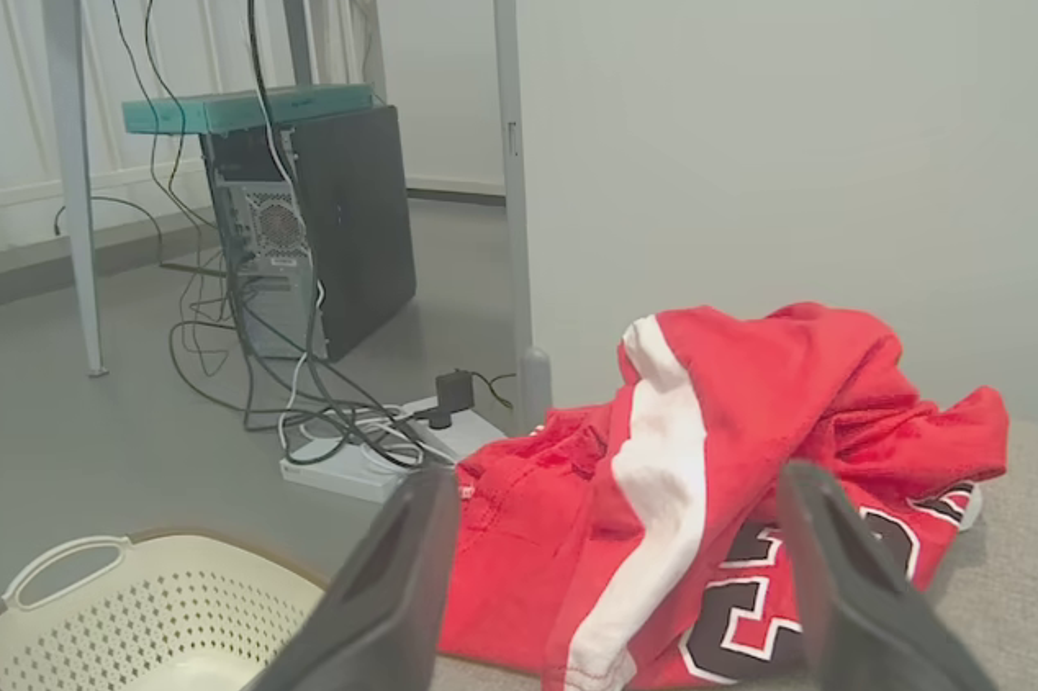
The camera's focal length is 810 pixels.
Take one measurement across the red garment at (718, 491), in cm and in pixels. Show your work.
Physical size ~ 21.6 cm
Opposite edges: (461, 655), (901, 375)
Size in pixels = sqrt((901 - 461)**2 + (655 - 375)**2) = 522 px
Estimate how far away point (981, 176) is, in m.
0.686
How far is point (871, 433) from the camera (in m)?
0.338
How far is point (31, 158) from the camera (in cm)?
202.5
